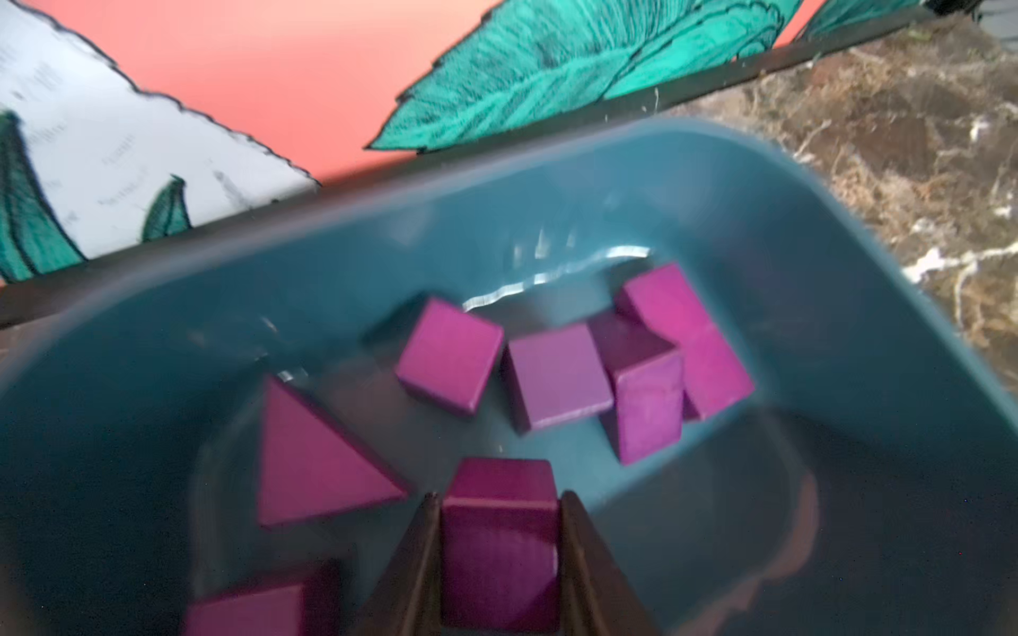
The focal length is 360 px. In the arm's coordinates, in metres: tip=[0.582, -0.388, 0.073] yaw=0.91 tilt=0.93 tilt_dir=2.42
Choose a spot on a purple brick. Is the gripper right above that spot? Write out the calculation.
Purple brick: at (499, 549)
Where the gripper would land: (500, 509)
Offset right in the image ~ -0.001 m
Offset up in the image ~ -0.007 m
Image right, in the arm's axes = (cos(yaw), sin(yaw)) = (cos(0.91), sin(0.91)) = (0.614, 0.790)
Image up, in the arm's axes = (-sin(yaw), cos(yaw)) = (-0.790, 0.614)
Move = offset right * image right + offset up * image up = -0.001 * (0.614, 0.790) + (-0.007) * (-0.790, 0.614) = (0.005, -0.005) m
New position = tip + move = (0.582, -0.388) + (0.005, -0.005) = (0.587, -0.393) m
Length of the move = sqrt(0.005**2 + (-0.005)**2) = 0.007 m
Lined up (within 0.02 m)? 0.007 < 0.02, so yes
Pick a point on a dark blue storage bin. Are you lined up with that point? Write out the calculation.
Dark blue storage bin: at (550, 210)
Where the gripper would land: (500, 509)
Offset right in the image ~ 0.019 m
Offset up in the image ~ 0.095 m
Image right, in the arm's axes = (cos(yaw), sin(yaw)) = (cos(0.91), sin(0.91)) = (0.614, 0.790)
Image up, in the arm's axes = (-sin(yaw), cos(yaw)) = (-0.790, 0.614)
Move = offset right * image right + offset up * image up = 0.019 * (0.614, 0.790) + 0.095 * (-0.790, 0.614) = (-0.063, 0.073) m
New position = tip + move = (0.582, -0.388) + (-0.063, 0.073) = (0.519, -0.315) m
Length of the move = sqrt((-0.063)**2 + 0.073**2) = 0.096 m
Lined up (within 0.02 m)? 0.096 >= 0.02, so no
